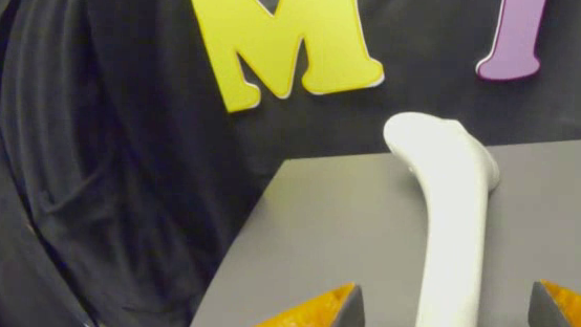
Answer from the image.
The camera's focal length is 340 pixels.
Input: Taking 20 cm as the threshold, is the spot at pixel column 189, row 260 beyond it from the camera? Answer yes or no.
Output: Yes
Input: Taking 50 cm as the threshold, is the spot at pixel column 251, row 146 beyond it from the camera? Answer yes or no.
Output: Yes
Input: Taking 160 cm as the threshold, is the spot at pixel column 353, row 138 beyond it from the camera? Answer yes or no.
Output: No
